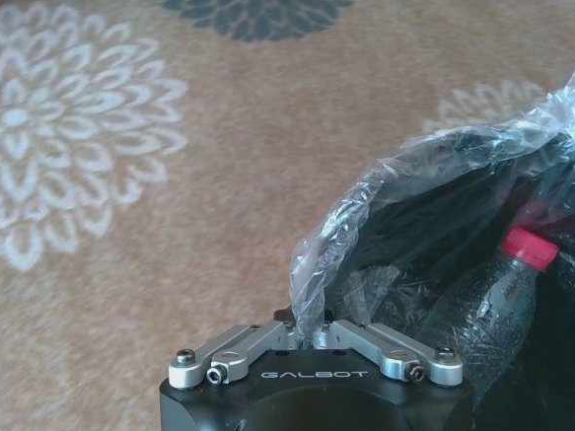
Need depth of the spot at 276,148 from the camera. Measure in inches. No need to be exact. 21 inches
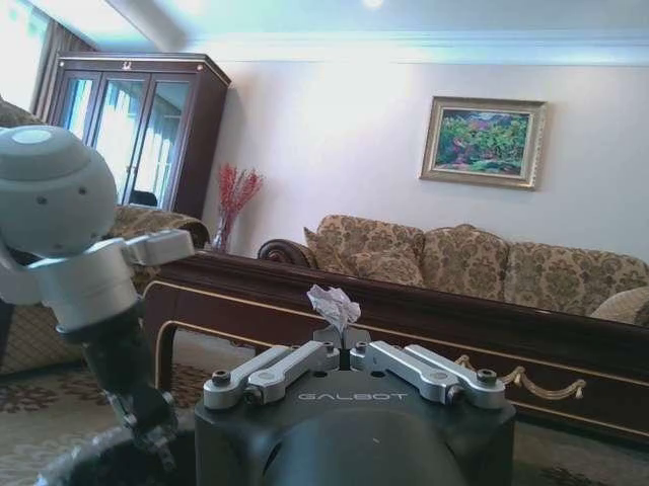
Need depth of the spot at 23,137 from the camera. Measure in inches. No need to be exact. 11 inches
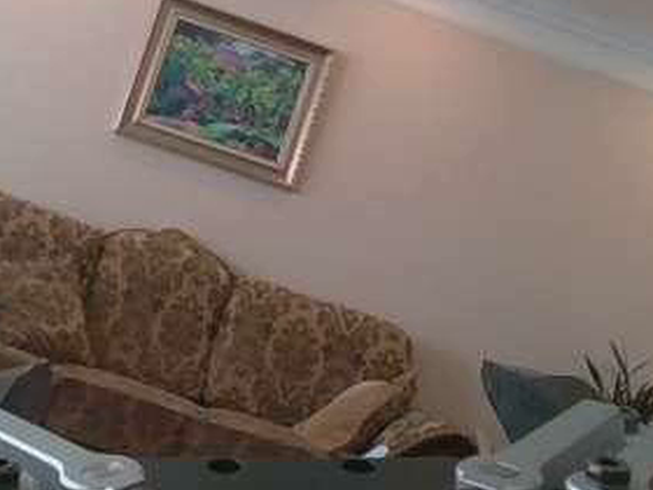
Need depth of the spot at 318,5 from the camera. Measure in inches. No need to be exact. 157 inches
